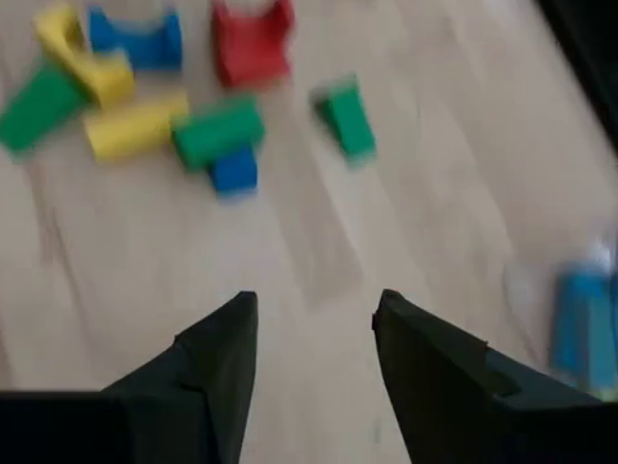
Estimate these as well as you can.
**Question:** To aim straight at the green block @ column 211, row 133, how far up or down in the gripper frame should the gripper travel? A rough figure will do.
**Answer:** Up by 20 millimetres.

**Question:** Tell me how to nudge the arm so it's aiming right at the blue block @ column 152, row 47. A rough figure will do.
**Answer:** Left by 106 millimetres, up by 76 millimetres.

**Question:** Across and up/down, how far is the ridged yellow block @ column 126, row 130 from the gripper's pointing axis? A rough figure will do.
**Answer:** Left by 117 millimetres, up by 22 millimetres.

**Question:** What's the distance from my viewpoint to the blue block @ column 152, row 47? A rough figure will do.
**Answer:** Around 302 millimetres.

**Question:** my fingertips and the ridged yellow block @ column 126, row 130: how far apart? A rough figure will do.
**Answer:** Around 226 millimetres.

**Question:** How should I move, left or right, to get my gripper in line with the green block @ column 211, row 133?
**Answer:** Left.

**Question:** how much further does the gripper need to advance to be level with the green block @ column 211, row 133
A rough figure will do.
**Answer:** Around 190 millimetres.

